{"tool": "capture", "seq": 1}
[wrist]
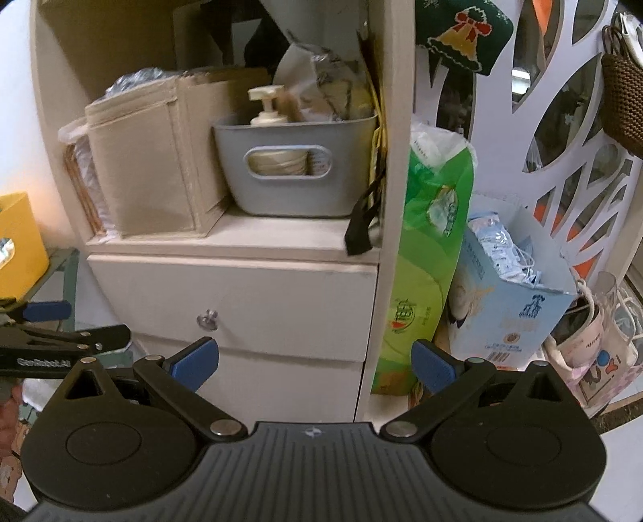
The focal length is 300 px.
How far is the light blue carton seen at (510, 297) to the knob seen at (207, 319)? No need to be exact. 38 centimeters
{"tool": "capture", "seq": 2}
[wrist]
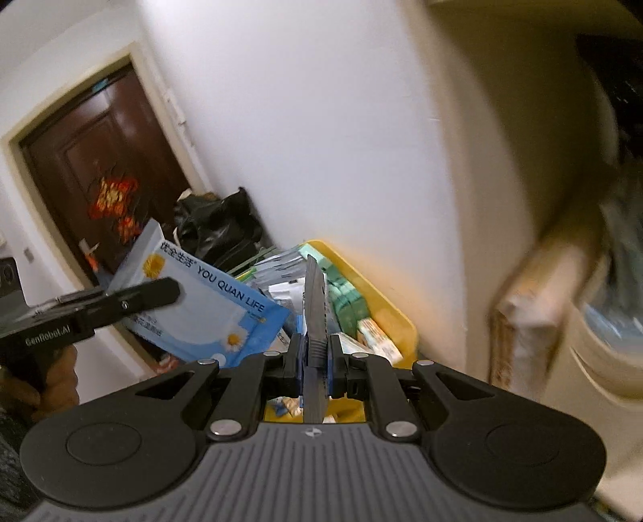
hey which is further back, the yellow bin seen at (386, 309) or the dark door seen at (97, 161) the dark door
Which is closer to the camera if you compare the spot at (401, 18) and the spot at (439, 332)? the spot at (401, 18)
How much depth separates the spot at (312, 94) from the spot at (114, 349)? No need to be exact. 142 centimeters
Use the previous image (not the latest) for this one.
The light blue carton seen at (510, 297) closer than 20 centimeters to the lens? no
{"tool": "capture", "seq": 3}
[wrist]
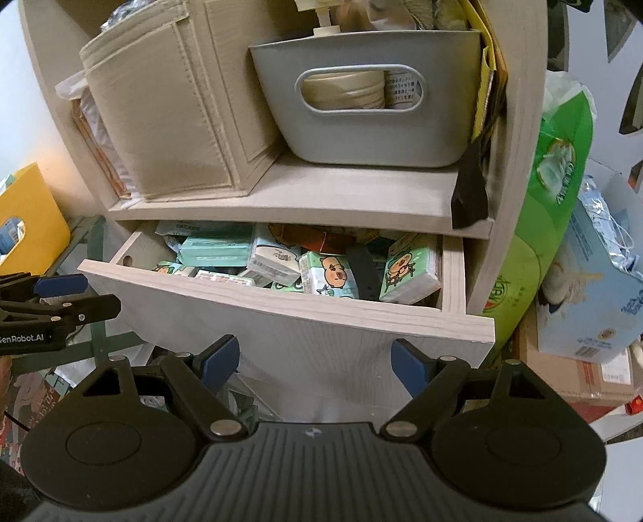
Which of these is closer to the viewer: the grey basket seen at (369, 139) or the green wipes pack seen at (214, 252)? the grey basket
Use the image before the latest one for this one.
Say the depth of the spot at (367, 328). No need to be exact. 37 centimeters
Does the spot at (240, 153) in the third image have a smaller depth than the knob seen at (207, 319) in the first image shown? yes
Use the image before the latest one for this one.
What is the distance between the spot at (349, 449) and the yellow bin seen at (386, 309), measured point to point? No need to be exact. 28 centimeters
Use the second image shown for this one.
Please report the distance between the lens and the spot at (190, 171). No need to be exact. 164 centimeters
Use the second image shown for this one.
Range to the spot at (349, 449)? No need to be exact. 5 centimeters
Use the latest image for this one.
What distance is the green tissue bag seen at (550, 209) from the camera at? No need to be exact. 21 centimeters
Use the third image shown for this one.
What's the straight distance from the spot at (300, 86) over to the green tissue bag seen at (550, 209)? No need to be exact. 25 centimeters
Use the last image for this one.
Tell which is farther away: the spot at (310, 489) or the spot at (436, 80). the spot at (436, 80)
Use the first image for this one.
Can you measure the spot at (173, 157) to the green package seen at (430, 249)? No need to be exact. 31 centimeters
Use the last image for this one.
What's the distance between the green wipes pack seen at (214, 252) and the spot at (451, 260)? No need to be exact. 21 centimeters
